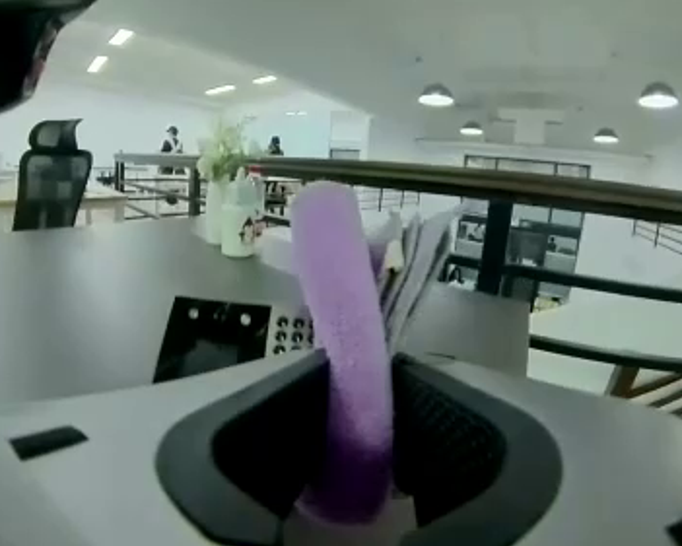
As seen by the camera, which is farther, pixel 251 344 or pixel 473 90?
pixel 473 90

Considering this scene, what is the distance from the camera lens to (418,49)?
12.313 ft

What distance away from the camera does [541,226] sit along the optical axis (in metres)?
6.62

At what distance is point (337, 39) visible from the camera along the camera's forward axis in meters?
3.27

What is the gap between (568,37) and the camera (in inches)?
100.07

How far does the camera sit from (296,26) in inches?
110.04

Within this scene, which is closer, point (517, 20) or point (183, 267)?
point (183, 267)

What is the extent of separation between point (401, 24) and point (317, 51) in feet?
4.34

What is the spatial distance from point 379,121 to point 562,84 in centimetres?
389.5

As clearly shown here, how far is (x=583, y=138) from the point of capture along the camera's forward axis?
4.83 m

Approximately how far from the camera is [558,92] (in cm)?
403.7

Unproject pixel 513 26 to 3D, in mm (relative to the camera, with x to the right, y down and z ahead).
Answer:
(2409, -3301, 2687)

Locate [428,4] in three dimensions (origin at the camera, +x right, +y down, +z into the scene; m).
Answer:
(1.112, -3.414, 2.653)

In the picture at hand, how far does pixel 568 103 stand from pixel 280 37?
5823 mm

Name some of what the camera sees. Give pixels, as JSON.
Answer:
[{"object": "cloth", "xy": [339, 319]}]

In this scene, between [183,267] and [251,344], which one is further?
[183,267]

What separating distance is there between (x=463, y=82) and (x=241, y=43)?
421.8 centimetres

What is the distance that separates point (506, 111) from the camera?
485.0 centimetres
